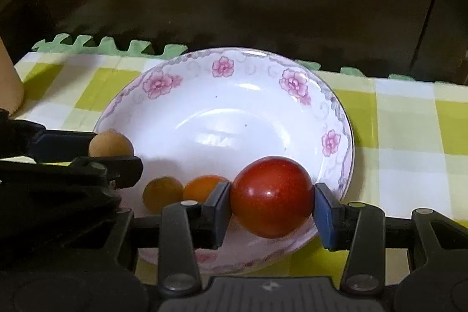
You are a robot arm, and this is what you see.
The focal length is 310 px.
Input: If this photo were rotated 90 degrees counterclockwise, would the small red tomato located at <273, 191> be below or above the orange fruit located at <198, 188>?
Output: Above.
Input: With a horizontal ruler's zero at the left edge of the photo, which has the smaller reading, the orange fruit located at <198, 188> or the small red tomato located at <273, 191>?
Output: The orange fruit.
